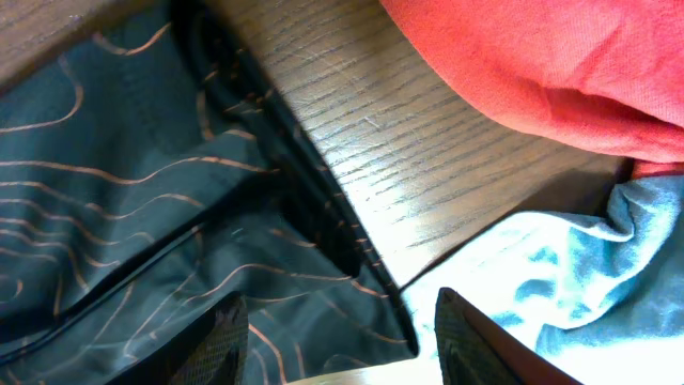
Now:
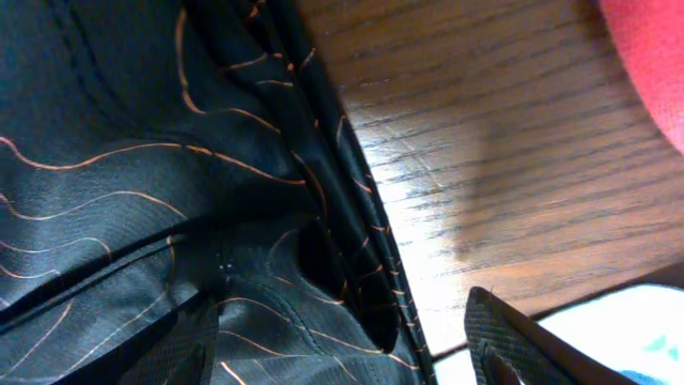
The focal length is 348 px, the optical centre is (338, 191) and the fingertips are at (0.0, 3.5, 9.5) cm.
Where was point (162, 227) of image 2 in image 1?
[189, 218]
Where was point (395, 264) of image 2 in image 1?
[354, 219]
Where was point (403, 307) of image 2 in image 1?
[367, 252]
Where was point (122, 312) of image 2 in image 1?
[167, 287]
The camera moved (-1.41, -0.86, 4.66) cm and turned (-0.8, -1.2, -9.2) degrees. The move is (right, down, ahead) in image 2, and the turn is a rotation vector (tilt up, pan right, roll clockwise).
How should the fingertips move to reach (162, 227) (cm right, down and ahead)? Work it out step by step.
Match in image 1: (189, 218)
Lens distortion: small
Corrected for the turn = (189, 218) rotated by (0.8, 1.2, 9.2) degrees = (196, 190)
Disparity in y = 190 - 227 = -37 px
Pixels from centre = 190 - 191 = -1 px
Depth = (focal length * move down - pixels from centre * move ahead) / disparity = (348 * (-0.86) - (-1) * 4.66) / (-37) = (-299.28 - (-4.66)) / (-37) = -294.62 / (-37) = 8.0 cm
Right of the camera = (x - centre x) * depth / focal length = (162 - 338) * 8.0 / 348 = -4.0 cm
Down from the camera = (y - centre y) * depth / focal length = (227 - 191) * 8.0 / 348 = 0.8 cm
Offset = (right, down, depth) - fingertips = (-4.0, 0.8, 8.0) - (0.0, 3.5, 9.5) = (-4.0, -2.7, -1.5) cm
Between the fingers? no
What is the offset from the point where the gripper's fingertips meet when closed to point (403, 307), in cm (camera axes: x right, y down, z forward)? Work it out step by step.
Match in image 1: (367, 252)
Lens distortion: small
Corrected for the turn = (367, 252) rotated by (0.8, 1.2, 9.2) degrees = (365, 252)
Disparity in y = 252 - 307 = -55 px
Pixels from centre = 252 - 191 = 61 px
Depth = (focal length * move down - pixels from centre * move ahead) / disparity = (348 * (-0.86) - 61 * 4.66) / (-55) = (-299.28 - 284.26) / (-55) = -583.54 / (-55) = 10.6 cm
Right of the camera = (x - centre x) * depth / focal length = (403 - 338) * 10.6 / 348 = 2.0 cm
Down from the camera = (y - centre y) * depth / focal length = (307 - 191) * 10.6 / 348 = 3.5 cm
Offset = (right, down, depth) - fingertips = (2.0, 3.5, 10.6) - (0.0, 3.5, 9.5) = (2.0, 0.0, 1.1) cm
Between the fingers? maybe
